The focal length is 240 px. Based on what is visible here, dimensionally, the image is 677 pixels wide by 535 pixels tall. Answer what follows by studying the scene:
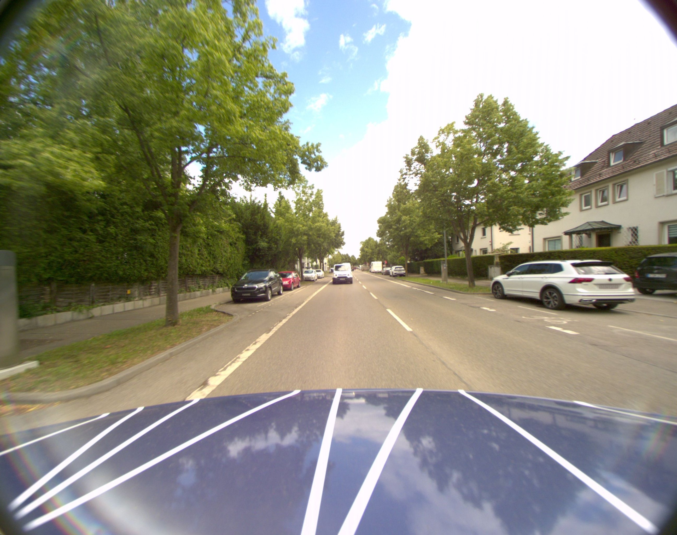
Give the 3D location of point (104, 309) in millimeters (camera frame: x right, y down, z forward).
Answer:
(-8051, 1360, 8137)

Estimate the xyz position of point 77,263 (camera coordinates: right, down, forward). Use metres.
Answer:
(-7.67, -0.21, 6.94)

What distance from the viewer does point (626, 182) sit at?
14801mm

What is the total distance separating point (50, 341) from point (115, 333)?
46.3 inches

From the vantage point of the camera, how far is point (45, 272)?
644 centimetres

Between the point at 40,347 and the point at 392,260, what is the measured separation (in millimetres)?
63587

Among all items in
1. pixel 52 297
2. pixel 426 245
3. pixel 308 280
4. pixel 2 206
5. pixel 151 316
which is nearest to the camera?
pixel 2 206

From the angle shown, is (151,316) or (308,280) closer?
(151,316)

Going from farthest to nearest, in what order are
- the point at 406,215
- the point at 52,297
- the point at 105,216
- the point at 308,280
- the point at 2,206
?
1. the point at 308,280
2. the point at 406,215
3. the point at 105,216
4. the point at 52,297
5. the point at 2,206

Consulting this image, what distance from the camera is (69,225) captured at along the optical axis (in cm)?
694

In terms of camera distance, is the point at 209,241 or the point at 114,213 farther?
the point at 209,241

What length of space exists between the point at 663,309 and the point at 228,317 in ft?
45.9

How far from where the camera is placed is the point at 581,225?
58.5 ft

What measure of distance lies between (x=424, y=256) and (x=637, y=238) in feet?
89.6

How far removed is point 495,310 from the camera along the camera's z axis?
8786mm

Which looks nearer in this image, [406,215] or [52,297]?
[52,297]

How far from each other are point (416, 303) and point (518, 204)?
21.6ft

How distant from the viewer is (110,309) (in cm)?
825

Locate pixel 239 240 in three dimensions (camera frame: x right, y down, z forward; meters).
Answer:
(-7.00, -2.04, 16.65)

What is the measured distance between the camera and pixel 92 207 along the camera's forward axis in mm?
7487

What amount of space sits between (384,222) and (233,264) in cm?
1885

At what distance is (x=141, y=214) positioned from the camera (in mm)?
9602

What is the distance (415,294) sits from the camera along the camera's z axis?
46.0 ft
